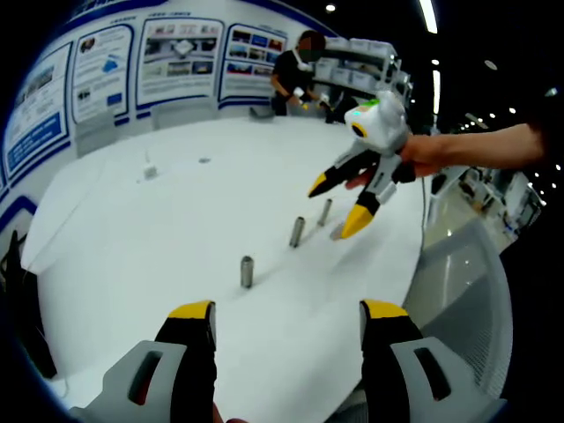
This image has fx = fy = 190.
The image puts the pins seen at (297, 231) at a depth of 0.28 m.
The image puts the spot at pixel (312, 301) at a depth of 0.23 m.
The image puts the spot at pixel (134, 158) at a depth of 0.48 m.
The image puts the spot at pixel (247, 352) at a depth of 0.17 m.
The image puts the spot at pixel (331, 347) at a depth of 0.18 m.
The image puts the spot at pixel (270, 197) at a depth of 0.41 m.
